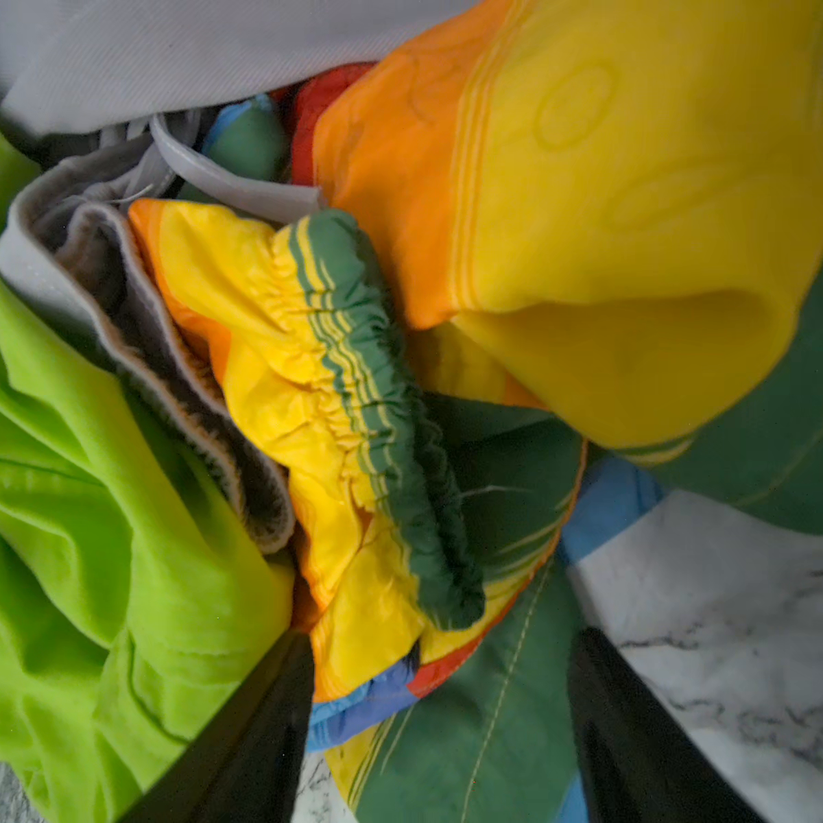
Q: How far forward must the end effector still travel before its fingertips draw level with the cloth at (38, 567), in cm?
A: Approx. 4.8 cm
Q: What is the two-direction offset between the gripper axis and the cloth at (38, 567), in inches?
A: Left 5.0 in / down 1.0 in
